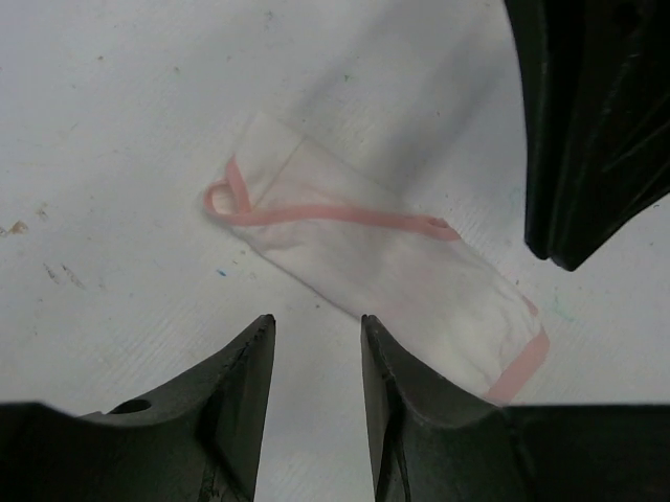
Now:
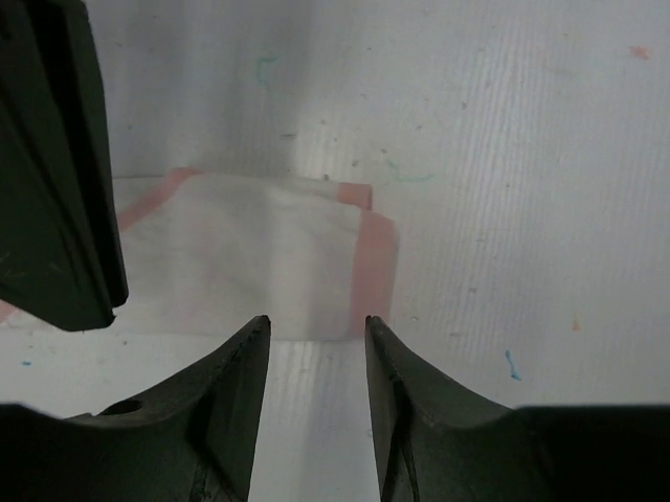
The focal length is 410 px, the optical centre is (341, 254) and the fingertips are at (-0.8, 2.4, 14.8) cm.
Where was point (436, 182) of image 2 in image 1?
[575, 324]
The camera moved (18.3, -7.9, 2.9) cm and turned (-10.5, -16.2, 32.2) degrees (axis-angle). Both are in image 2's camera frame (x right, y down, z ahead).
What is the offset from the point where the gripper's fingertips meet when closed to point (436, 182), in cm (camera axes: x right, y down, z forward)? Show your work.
Match in image 1: (575, 324)
Lens distortion: small
With the camera's turn undone = (575, 324) rotated by (10.5, 16.2, -32.2) degrees = (744, 50)
Disparity in x = 744 - 436 = 308 px
Pixels from centre = 744 - 341 = 403 px
Depth = (focal length * move right - pixels from centre * move ahead) / disparity = (410 * 18.3 - 403 * 2.9) / 308 = (7503 - 1168.7) / 308 = 6334.3 / 308 = 20.6 cm
Right of the camera = (x - centre x) * depth / focal length = (436 - 341) * 20.6 / 410 = 4.8 cm
Down from the camera = (y - centre y) * depth / focal length = (182 - 254) * 20.6 / 410 = -3.6 cm
From the fingertips = (right, down, depth) - fingertips = (4.8, -3.6, 20.6) - (-0.8, 2.4, 14.8) = (5.6, -6.0, 5.8) cm
Between the fingers? no
